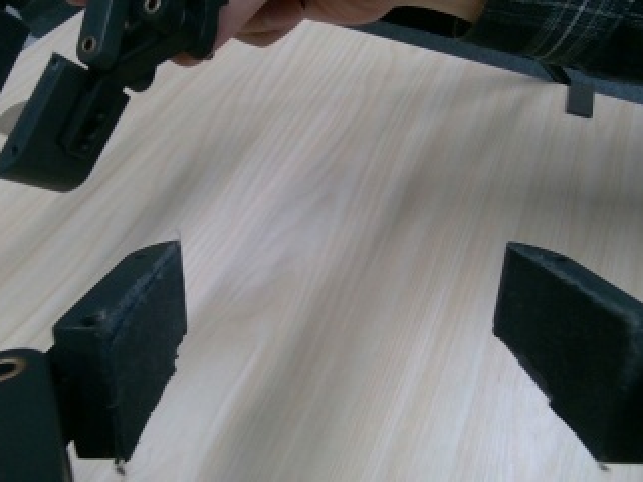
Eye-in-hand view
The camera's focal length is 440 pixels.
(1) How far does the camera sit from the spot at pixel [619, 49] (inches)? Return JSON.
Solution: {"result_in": 9.7}
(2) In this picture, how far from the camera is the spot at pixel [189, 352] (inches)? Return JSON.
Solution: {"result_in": 10.2}
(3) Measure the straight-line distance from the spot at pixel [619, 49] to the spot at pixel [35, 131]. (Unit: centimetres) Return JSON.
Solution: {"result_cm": 29.1}
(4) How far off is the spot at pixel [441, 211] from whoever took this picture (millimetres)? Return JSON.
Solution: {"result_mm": 323}
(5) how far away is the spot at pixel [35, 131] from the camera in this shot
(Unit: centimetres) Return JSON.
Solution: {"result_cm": 15.0}
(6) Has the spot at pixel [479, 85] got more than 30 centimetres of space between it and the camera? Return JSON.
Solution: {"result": true}
